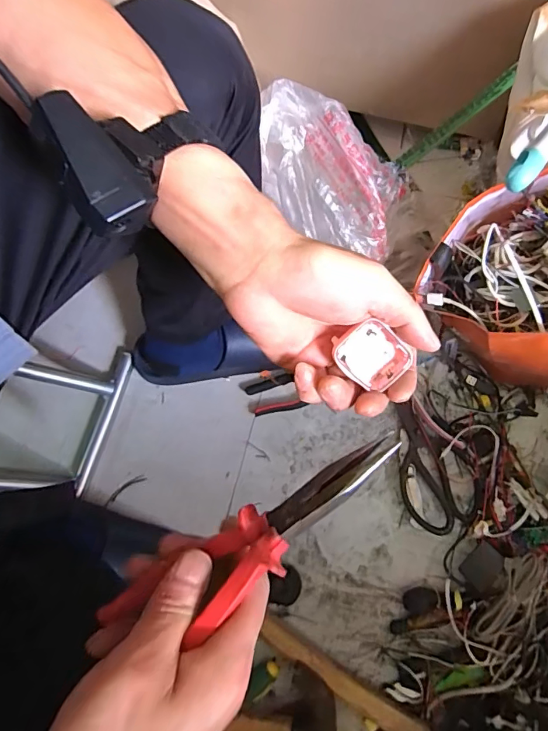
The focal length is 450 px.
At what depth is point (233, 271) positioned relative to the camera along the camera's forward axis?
10.55 inches

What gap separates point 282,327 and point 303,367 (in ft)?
0.091

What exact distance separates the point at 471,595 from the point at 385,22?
31.12 inches

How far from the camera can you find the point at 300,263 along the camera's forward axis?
24.8 cm

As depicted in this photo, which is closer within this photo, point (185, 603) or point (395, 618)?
point (185, 603)

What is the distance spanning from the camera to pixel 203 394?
73.7cm

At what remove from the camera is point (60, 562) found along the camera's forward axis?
598mm

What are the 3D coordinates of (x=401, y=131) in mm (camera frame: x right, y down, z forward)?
(230, -417, 722)

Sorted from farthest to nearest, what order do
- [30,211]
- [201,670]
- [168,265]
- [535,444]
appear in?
[535,444] → [168,265] → [30,211] → [201,670]

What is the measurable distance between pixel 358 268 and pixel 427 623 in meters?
0.551

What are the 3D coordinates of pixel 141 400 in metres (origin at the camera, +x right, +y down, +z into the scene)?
(-0.178, 0.038, 0.756)

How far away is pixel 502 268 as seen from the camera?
1.618 ft

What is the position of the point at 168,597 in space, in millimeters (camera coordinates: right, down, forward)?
(-45, 111, 259)

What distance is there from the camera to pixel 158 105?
273 mm

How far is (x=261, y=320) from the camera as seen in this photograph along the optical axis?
27.6 cm

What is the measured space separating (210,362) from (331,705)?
0.448m

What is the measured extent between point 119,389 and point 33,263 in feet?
1.191

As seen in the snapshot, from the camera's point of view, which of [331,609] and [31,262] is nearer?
[31,262]

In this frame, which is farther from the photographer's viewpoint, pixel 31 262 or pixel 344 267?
pixel 31 262

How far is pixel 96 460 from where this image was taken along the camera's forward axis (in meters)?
0.759

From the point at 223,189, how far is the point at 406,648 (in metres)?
0.611

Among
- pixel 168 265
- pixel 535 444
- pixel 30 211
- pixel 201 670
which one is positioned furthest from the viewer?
pixel 535 444

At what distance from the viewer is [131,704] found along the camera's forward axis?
0.226 meters
